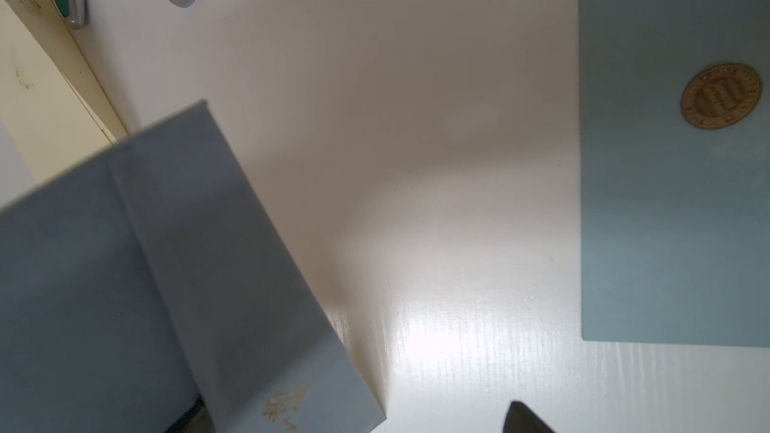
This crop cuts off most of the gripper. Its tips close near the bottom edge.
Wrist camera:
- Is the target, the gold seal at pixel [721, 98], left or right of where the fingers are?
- right
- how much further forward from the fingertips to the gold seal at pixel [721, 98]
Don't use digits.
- one hundred millimetres
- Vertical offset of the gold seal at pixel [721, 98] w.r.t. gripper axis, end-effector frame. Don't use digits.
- seventy-eight millimetres up
